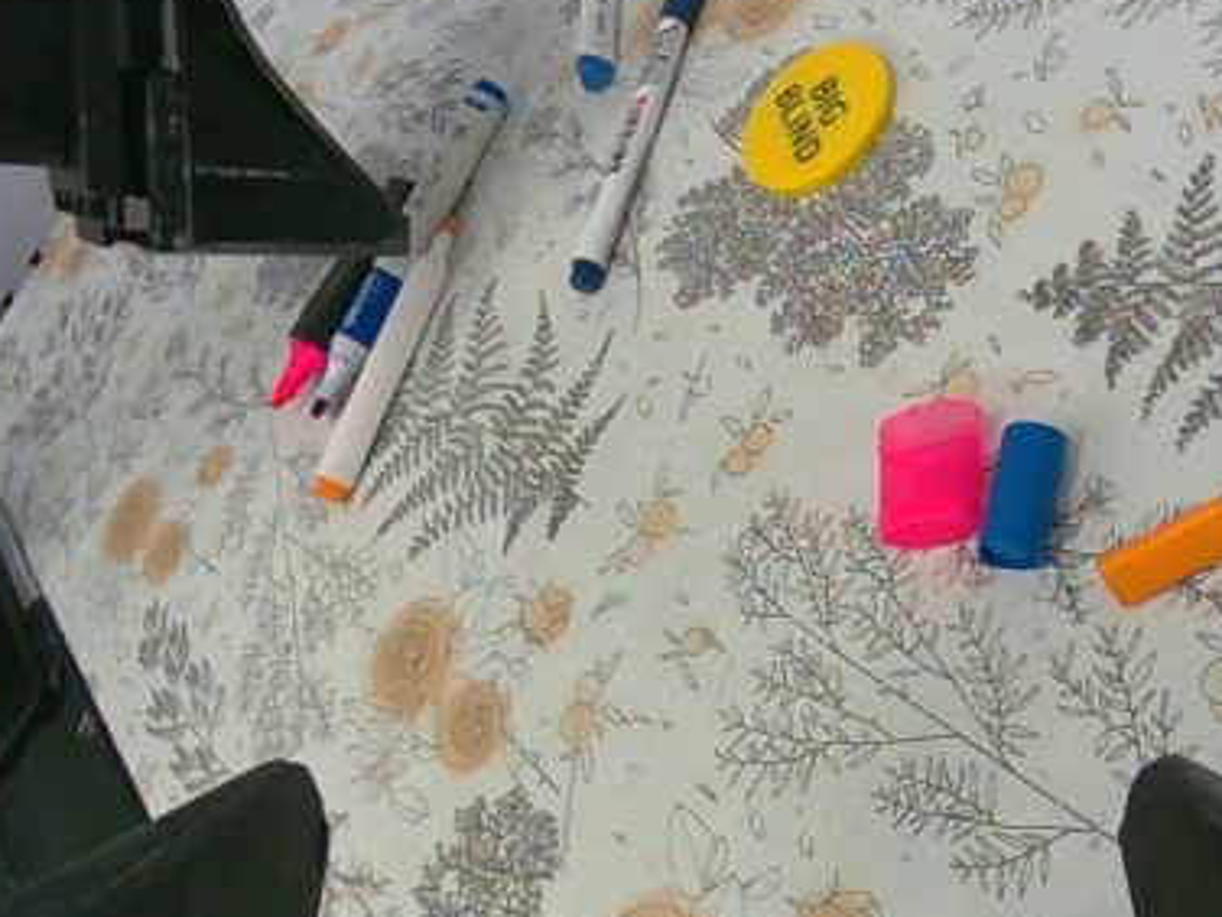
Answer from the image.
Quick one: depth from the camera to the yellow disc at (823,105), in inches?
16.1 in from the camera.

